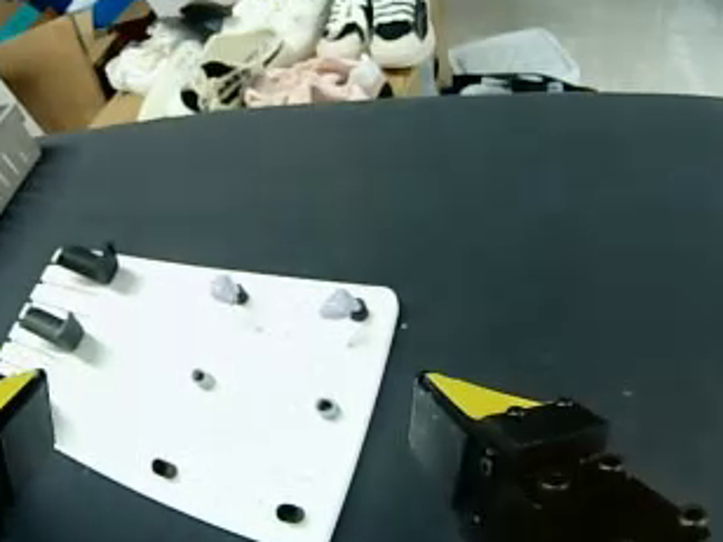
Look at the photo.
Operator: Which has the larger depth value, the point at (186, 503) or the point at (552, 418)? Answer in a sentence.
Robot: Out of the point at (186, 503) and the point at (552, 418), the one further from the camera is the point at (186, 503).
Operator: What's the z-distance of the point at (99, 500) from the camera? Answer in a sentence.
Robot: The camera sees the point at (99, 500) at a depth of 258 millimeters.
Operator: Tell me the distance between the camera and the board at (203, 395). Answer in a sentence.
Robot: From the lens, the board at (203, 395) is about 281 millimeters away.
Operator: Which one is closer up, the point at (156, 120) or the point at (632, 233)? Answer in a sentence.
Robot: Of the point at (156, 120) and the point at (632, 233), the one in front from the camera's view is the point at (632, 233).
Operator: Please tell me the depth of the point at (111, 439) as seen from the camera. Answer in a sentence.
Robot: The z-distance from the camera to the point at (111, 439) is 273 millimeters.
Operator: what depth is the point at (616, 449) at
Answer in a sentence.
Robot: The distance from the camera to the point at (616, 449) is 225 millimeters.
